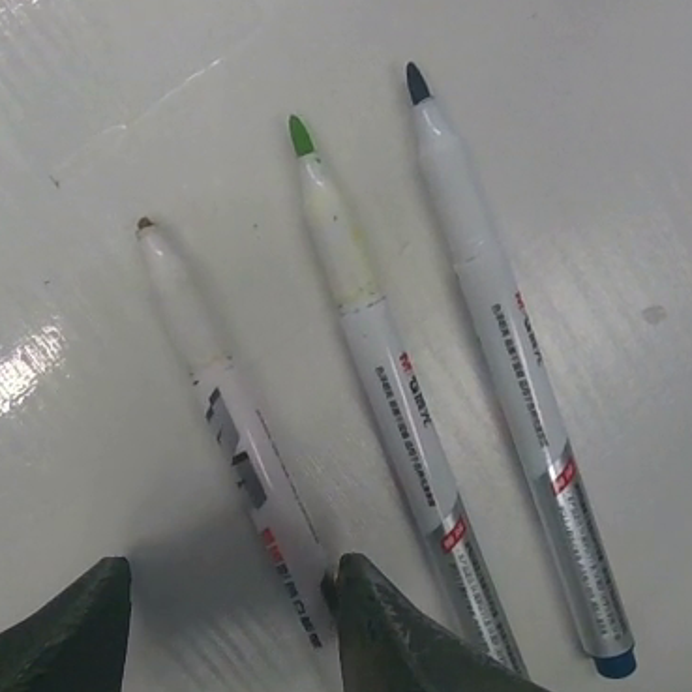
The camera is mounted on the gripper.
Query: I need the length of the pen at (512, 351). Measure in centimetres. Number only.
Result: 13.4
Query: How long would a straight line from the blue cap at (612, 666) to the pen at (512, 351) be, in centimetres? Number only.
Result: 7.6
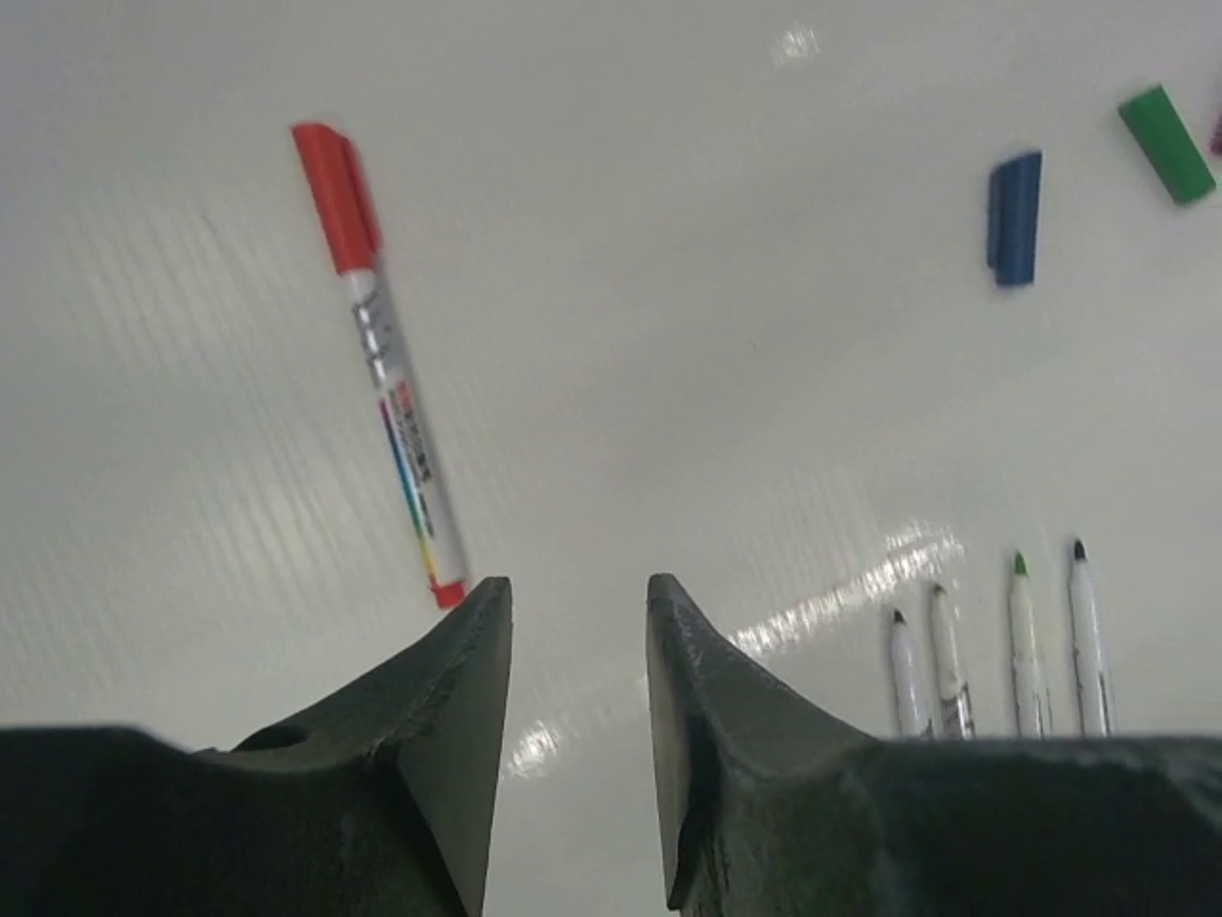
Query: I need the length of the red cap at (329, 153). Measure in centimetres. Number only.
Result: 4.1
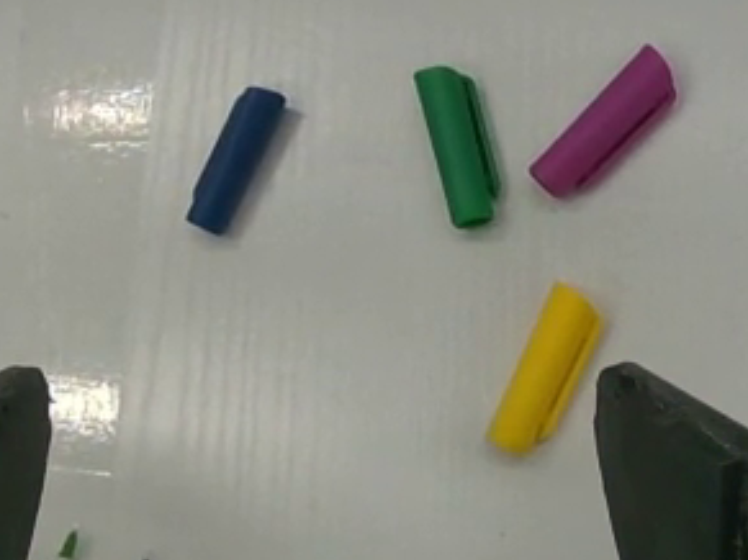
Query: I need the length of the purple cap at (638, 93). Measure in centimetres. Number only.
Result: 4.1
